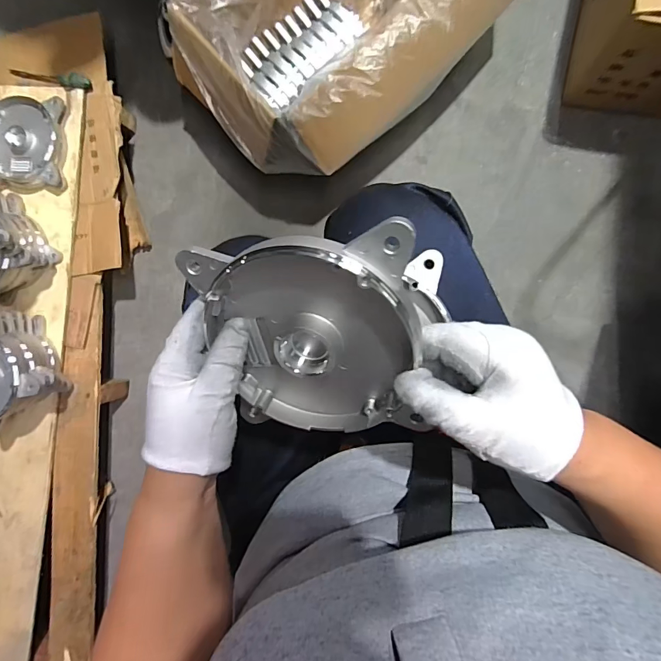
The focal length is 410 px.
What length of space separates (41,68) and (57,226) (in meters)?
0.28

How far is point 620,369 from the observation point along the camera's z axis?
710 millimetres

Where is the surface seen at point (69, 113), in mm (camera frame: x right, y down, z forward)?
(-436, -362, 657)

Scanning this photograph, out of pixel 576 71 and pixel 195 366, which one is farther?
pixel 576 71

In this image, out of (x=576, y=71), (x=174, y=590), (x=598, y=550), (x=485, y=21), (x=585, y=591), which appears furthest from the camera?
(x=576, y=71)

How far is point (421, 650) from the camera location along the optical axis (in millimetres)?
183

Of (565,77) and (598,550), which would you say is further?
(565,77)

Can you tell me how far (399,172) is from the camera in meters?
0.74

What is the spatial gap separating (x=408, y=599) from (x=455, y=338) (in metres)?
0.14

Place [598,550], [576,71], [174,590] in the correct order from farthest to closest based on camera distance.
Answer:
[576,71], [174,590], [598,550]

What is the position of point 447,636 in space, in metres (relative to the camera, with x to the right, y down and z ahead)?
(0.052, 0.138, 0.187)

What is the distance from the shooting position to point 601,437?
0.26m

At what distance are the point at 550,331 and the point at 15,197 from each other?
944 millimetres

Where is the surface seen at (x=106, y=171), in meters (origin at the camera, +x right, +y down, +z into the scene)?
(-0.388, -0.273, 0.684)

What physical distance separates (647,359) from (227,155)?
81.0 centimetres

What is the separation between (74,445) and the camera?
2.315 feet

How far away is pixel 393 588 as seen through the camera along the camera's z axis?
21.3 cm

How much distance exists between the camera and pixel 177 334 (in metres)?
0.26

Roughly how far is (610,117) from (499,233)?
24.7cm

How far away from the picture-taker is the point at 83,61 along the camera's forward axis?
0.67 metres

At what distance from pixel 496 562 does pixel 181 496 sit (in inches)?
7.28

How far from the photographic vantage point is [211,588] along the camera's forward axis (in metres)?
0.30

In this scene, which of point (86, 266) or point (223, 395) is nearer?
point (223, 395)
